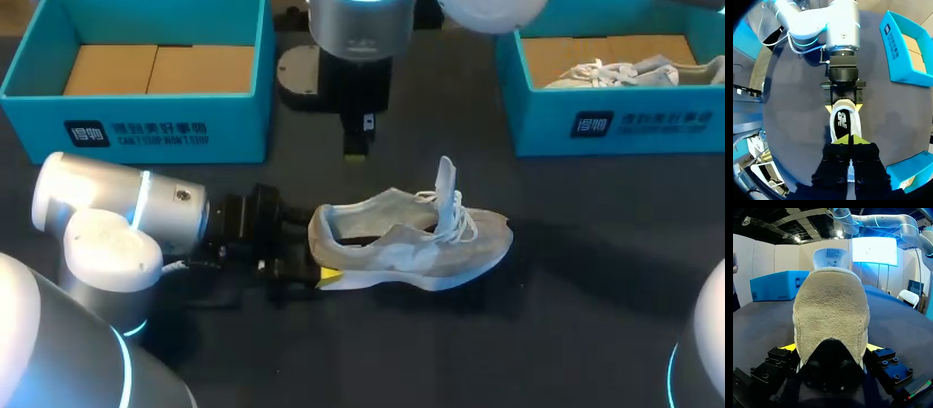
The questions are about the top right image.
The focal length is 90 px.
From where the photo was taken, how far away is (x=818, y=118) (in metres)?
0.327

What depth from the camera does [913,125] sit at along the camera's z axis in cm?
27.1

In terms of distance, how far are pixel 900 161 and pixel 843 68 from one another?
1.632 feet

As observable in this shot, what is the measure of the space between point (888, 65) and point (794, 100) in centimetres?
42.7

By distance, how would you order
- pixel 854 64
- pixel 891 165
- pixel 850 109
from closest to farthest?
pixel 854 64, pixel 850 109, pixel 891 165

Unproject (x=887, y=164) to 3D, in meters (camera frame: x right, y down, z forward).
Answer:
(0.244, 0.318, 0.274)

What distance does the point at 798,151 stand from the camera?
33.0 centimetres

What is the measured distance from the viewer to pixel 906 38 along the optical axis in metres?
0.298

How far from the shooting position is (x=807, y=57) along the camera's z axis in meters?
0.355

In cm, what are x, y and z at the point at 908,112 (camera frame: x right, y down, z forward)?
(33.3, 5.7, 28.2)

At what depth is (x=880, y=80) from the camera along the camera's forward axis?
30.9 centimetres

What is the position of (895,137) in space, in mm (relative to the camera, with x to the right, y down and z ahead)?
(264, 167, 282)

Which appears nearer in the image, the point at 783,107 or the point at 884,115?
the point at 884,115

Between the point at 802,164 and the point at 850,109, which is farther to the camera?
the point at 802,164

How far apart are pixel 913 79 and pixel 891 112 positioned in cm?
17.1

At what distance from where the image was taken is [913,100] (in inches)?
11.06

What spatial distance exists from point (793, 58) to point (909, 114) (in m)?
0.610

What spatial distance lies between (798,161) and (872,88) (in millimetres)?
473

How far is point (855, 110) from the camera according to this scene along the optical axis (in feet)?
0.747

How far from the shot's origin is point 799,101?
34.2 cm

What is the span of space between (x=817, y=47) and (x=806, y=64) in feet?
0.316

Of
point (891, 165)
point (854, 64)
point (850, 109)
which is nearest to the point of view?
point (854, 64)

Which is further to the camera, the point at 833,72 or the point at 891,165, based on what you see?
the point at 891,165
